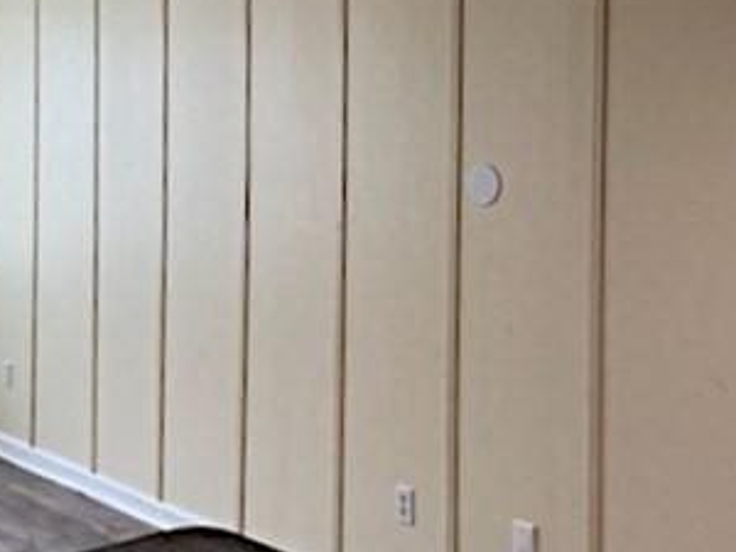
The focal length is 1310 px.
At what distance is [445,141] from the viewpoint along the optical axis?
12.2 feet

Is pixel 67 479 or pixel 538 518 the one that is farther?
pixel 67 479

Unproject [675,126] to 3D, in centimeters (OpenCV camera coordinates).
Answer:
(74, -36, 311)

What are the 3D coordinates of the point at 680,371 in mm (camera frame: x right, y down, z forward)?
(755, 231, 3135)

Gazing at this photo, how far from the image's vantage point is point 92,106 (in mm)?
5321

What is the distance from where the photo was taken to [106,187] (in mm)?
5240

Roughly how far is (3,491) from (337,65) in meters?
2.56

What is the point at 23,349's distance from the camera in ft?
19.4

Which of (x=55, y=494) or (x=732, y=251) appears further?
(x=55, y=494)

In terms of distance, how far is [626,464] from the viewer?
10.7ft

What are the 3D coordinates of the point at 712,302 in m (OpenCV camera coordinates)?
(0.81, 0.06, 3.05)

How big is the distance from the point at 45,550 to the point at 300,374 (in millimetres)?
1252

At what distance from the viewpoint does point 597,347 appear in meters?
3.32

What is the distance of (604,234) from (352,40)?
1141 mm

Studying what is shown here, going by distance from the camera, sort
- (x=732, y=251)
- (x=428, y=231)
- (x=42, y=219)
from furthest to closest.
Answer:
(x=42, y=219)
(x=428, y=231)
(x=732, y=251)

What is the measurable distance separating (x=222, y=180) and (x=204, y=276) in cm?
35

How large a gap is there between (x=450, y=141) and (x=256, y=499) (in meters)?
1.53

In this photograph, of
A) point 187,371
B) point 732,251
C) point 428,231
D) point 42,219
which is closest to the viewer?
point 732,251

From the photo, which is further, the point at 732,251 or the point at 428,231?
the point at 428,231

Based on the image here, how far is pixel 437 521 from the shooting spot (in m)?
3.82

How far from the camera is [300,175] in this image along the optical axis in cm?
425

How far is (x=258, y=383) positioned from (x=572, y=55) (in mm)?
1700

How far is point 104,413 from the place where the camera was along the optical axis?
5338 mm
